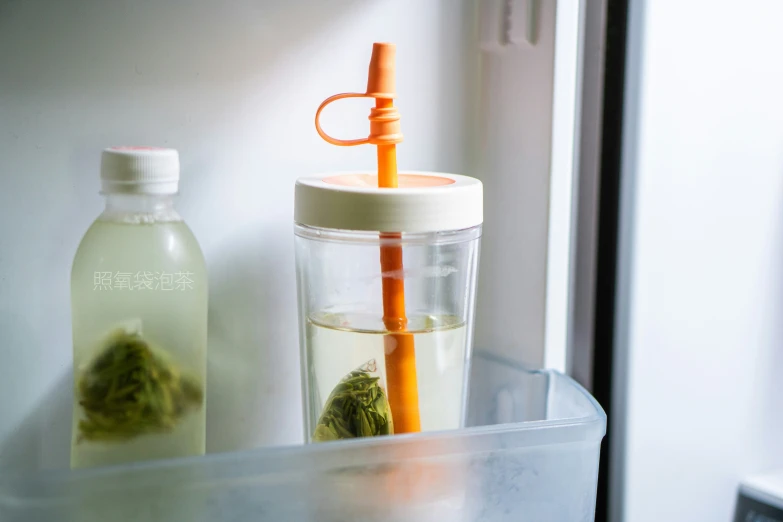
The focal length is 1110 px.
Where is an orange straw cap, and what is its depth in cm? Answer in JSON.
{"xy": [379, 92], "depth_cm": 55.1}
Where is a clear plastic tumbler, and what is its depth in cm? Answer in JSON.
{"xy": [385, 302], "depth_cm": 55.5}
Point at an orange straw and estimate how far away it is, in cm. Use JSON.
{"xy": [390, 253], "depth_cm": 55.0}
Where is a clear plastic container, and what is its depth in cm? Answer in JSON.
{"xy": [137, 318], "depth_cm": 54.8}
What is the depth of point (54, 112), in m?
0.554
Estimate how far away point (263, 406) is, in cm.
61.1
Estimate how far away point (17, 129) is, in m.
0.549
